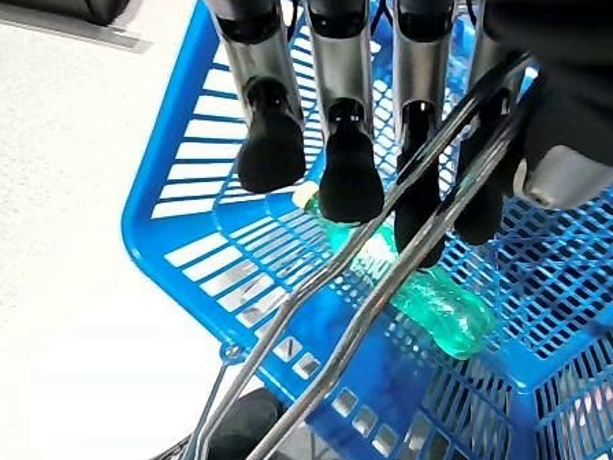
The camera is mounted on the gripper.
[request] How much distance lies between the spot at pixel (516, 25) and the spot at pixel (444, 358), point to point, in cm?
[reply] 38.9
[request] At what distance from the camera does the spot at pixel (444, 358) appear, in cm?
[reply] 40.3
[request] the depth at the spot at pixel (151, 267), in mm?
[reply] 331
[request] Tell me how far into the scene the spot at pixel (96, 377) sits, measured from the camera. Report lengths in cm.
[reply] 69.2
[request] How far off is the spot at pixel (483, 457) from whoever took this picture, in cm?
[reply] 31.6
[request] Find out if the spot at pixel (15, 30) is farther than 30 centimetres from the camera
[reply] yes
